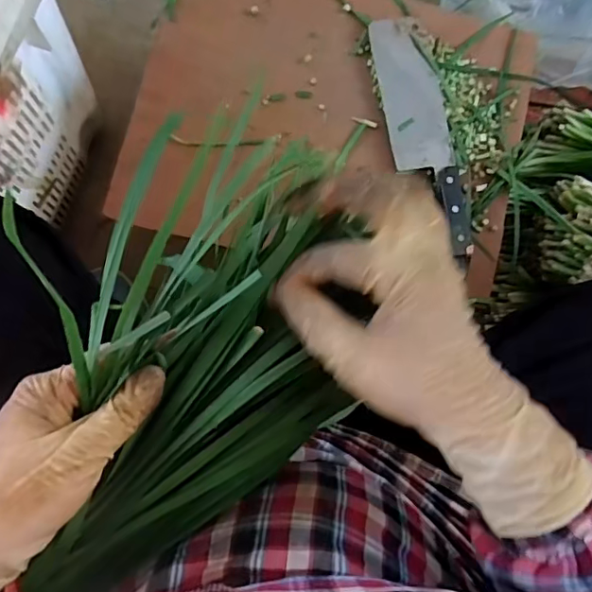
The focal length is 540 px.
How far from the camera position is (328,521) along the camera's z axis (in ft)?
1.030

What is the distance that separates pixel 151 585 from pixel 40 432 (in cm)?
11.0

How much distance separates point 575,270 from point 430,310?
441 millimetres

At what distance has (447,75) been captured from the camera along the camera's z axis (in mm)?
611

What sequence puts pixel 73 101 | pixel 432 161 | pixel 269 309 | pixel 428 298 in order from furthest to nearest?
pixel 73 101, pixel 432 161, pixel 269 309, pixel 428 298

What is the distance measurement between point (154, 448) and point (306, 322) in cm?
10.7

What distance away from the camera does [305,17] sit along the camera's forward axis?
614 mm

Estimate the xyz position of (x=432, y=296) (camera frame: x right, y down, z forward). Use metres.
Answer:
(0.062, 0.000, 0.242)

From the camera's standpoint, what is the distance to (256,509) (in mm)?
317

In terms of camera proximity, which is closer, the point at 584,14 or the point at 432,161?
the point at 432,161

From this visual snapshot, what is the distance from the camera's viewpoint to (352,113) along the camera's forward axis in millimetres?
596

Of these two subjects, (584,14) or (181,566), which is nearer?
(181,566)

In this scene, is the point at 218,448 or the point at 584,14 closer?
the point at 218,448

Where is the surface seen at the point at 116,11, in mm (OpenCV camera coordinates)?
(-284, -451, 849)

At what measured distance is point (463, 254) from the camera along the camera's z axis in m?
0.575

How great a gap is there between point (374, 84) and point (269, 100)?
0.392 feet

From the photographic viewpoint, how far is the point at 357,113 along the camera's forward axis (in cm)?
59.5

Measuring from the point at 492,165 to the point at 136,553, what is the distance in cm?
52.6

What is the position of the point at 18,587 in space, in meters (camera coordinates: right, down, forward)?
(-0.143, 0.150, 0.275)

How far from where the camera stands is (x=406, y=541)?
32.7 cm

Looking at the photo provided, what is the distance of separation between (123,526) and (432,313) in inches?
7.82

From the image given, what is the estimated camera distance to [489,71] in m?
0.619

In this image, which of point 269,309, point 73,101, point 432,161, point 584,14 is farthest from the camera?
point 584,14
